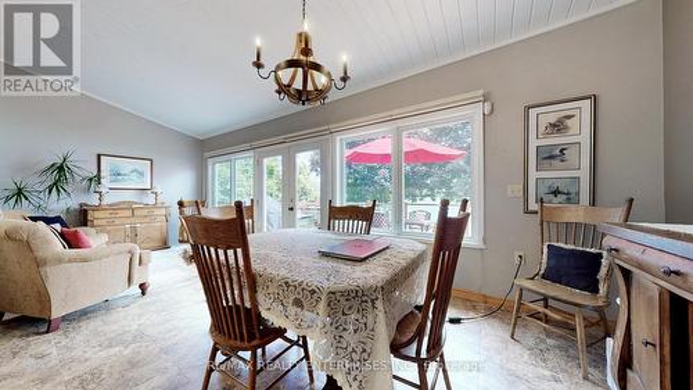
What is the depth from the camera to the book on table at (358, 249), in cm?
136.5
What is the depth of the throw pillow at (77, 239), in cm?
238.7
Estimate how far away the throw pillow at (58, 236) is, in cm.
222.3
